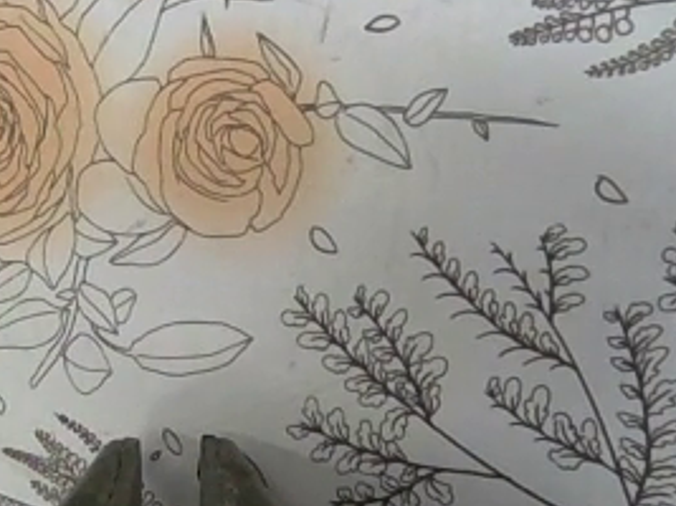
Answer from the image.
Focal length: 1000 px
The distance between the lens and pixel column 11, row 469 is 0.163 m.
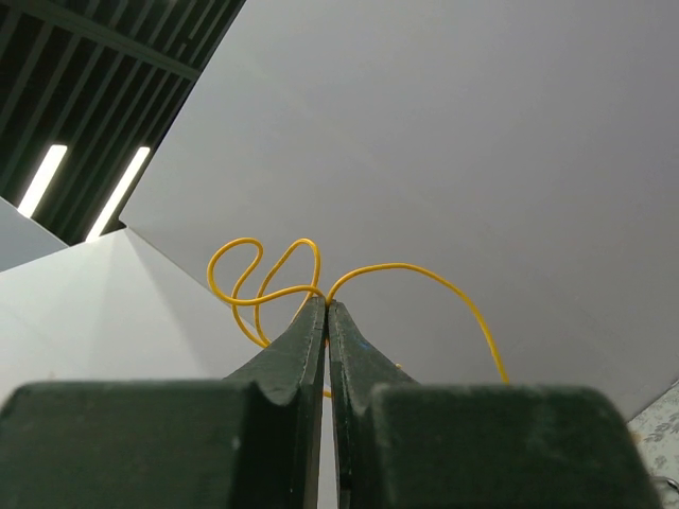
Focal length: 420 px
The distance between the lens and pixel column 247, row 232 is 0.762 m.
